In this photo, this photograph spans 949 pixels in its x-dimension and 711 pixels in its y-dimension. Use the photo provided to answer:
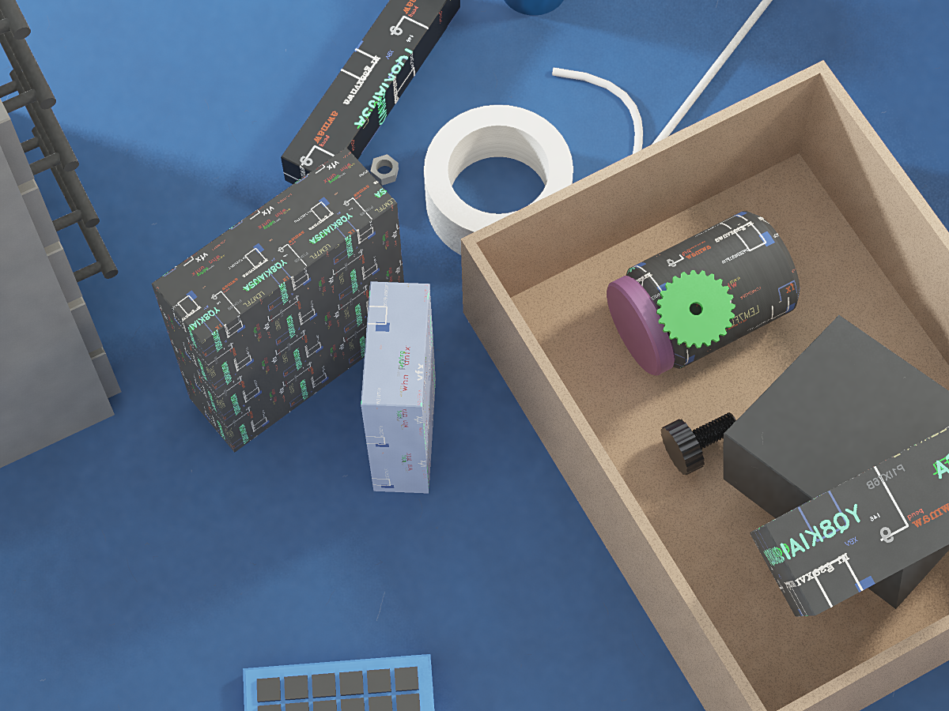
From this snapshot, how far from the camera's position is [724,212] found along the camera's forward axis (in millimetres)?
1622

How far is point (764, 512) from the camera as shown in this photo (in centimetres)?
152.2

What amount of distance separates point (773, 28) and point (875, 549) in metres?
0.538

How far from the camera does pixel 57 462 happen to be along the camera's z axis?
1.546m

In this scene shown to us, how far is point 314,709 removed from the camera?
1.451m

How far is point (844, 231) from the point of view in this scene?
1.615 metres

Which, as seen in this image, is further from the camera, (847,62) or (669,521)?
(847,62)

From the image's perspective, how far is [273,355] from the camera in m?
1.463

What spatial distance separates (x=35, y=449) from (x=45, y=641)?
14.5 centimetres

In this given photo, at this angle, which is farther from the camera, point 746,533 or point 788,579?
point 746,533

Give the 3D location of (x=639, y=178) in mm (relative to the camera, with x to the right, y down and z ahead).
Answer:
(119, -128, 1530)

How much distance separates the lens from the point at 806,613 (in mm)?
1343

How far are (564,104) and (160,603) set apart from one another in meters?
0.502

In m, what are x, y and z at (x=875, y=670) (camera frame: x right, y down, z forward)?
(0.256, 0.201, 1.356)

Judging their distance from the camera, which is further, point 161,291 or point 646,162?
point 646,162

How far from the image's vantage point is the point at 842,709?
1421 millimetres

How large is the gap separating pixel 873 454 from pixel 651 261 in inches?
8.81
